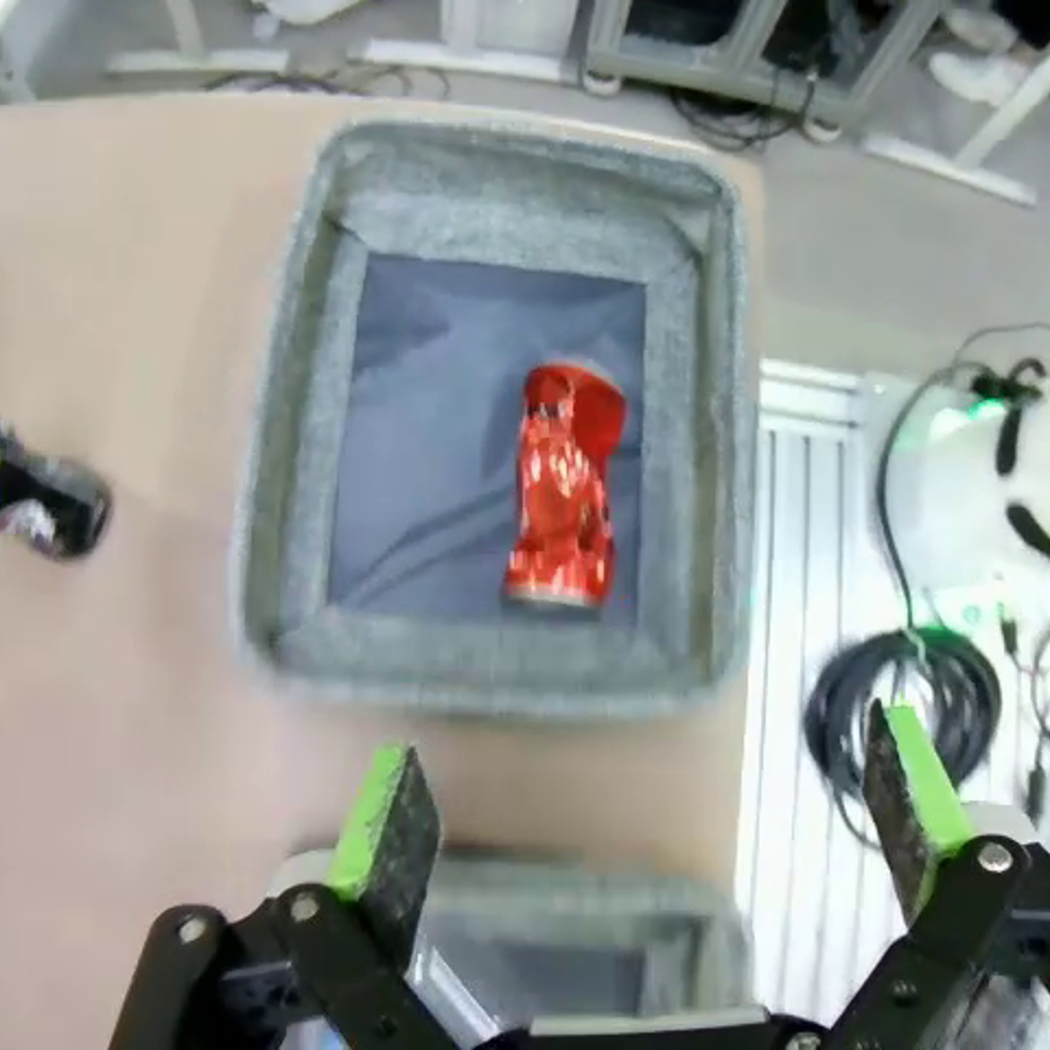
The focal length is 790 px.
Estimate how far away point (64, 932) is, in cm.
31.6
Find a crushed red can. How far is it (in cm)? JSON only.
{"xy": [572, 405], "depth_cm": 38.5}
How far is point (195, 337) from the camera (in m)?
0.395
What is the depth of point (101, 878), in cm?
32.9
